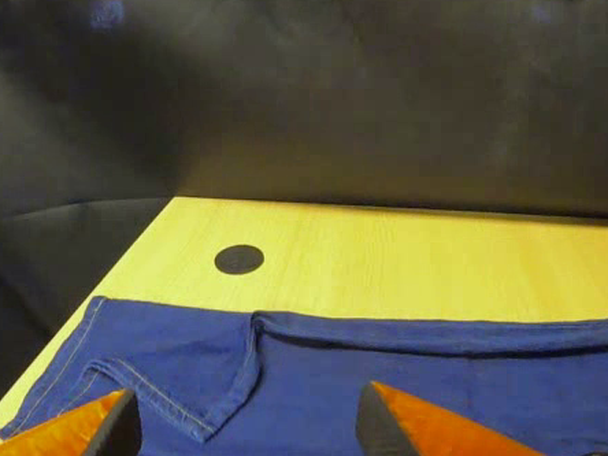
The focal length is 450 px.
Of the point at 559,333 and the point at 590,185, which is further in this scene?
the point at 590,185

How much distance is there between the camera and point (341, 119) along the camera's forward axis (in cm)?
47.7

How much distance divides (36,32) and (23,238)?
37.5cm

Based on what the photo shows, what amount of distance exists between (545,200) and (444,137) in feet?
0.56

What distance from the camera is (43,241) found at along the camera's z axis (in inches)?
24.26

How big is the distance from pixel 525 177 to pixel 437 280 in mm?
186

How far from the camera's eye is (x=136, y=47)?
1.468 ft

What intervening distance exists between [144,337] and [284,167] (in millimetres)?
290

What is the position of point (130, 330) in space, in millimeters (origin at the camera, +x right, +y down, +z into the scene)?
(-150, 105, 356)

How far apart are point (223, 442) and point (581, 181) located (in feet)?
1.66

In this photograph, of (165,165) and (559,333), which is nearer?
(559,333)

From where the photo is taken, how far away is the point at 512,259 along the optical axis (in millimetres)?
459

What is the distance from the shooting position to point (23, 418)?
0.895 ft

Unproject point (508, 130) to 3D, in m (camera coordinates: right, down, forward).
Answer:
(0.234, -0.120, 0.446)

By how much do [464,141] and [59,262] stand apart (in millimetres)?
635

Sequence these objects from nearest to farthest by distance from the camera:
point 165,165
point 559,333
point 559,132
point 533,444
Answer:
point 533,444 < point 559,333 < point 559,132 < point 165,165

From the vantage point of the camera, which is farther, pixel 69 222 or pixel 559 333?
pixel 69 222

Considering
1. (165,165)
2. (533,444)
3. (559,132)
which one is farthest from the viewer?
(165,165)

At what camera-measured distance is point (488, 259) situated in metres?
0.46

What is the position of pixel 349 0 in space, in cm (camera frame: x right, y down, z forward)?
(5.4, -25.6, 38.3)

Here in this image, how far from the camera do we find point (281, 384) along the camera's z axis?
12.58 inches

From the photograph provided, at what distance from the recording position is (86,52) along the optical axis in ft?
1.50

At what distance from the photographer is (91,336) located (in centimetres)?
35.3
